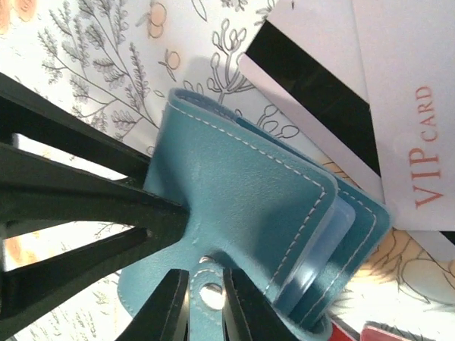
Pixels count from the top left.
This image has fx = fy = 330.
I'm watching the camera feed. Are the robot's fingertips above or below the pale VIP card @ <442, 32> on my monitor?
below
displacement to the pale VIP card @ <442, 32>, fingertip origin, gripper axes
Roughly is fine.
right: 5 centimetres / up: 7 centimetres / forward: 1 centimetre
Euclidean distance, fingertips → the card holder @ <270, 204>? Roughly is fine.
3 centimetres
